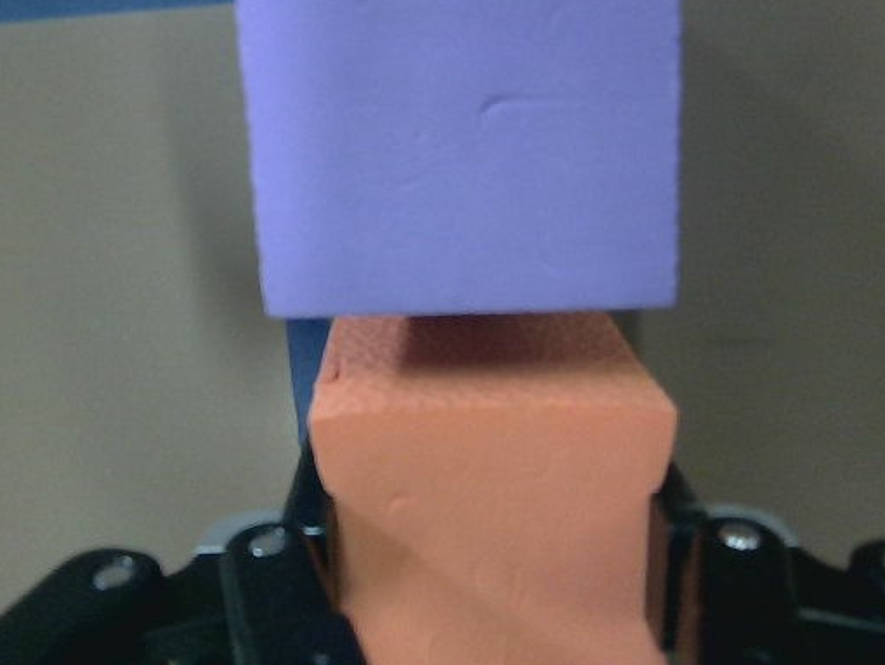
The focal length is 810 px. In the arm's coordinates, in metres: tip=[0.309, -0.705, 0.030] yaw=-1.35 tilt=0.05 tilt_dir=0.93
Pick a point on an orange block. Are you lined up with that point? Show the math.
Orange block: at (488, 499)
Where the gripper would land: (482, 465)
Error right in the picture: about 0.000 m
Error up in the picture: about 0.006 m, after correcting for the viewing angle (in raw pixels, the point is below the landing spot)
Picture right, in the arm's axes = (cos(yaw), sin(yaw)) = (cos(-1.35), sin(-1.35)) = (0.219, -0.976)
Picture up, in the arm's axes = (-sin(yaw), cos(yaw)) = (0.976, 0.219)
Move = error right * picture right + error up * picture up = 0.000 * (0.219, -0.976) + 0.006 * (0.976, 0.219) = (0.006, 0.001) m
Goal = tip + move = (0.309, -0.705) + (0.006, 0.001) = (0.315, -0.704) m
Distance to move = sqrt(0.006^2 + 0.001^2) = 0.006 m
Lined up (within 0.02 m)? 0.006 < 0.02, so yes
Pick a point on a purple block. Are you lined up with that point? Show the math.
Purple block: at (462, 89)
Where the gripper would land: (482, 465)
Error right in the picture: about -0.003 m
Error up in the picture: about 0.070 m
Picture right, in the arm's axes = (cos(yaw), sin(yaw)) = (cos(-1.35), sin(-1.35)) = (0.219, -0.976)
Picture up, in the arm's axes = (-sin(yaw), cos(yaw)) = (0.976, 0.219)
Move = error right * picture right + error up * picture up = -0.003 * (0.219, -0.976) + 0.070 * (0.976, 0.219) = (0.068, 0.018) m
Goal = tip + move = (0.309, -0.705) + (0.068, 0.018) = (0.377, -0.687) m
Distance to move = sqrt(0.068^2 + 0.018^2) = 0.070 m
Lined up (within 0.02 m)? 0.070 >= 0.02, so no
